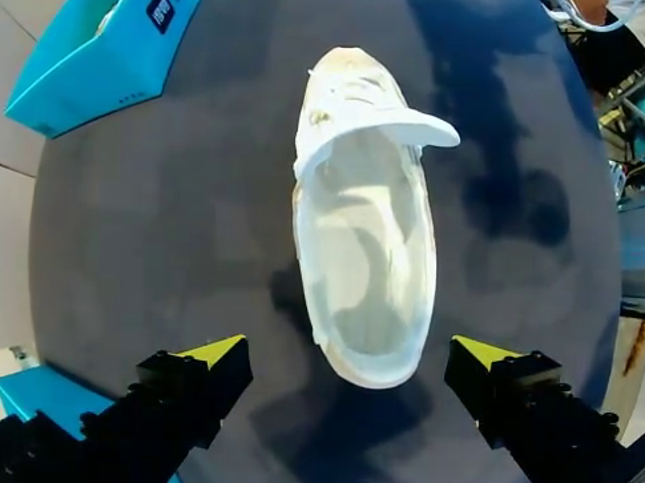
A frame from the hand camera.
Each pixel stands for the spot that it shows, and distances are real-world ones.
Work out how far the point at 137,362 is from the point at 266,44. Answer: 42.1 centimeters.
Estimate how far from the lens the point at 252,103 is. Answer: 28.0 centimeters.
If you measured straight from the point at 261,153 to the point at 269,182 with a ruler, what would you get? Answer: 3.4 centimeters.
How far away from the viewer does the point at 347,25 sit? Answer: 28.3 centimeters.
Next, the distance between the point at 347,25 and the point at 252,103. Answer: 16.3 centimeters.
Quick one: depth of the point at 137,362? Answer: 26.5 centimeters.
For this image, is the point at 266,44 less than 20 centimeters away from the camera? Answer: No.
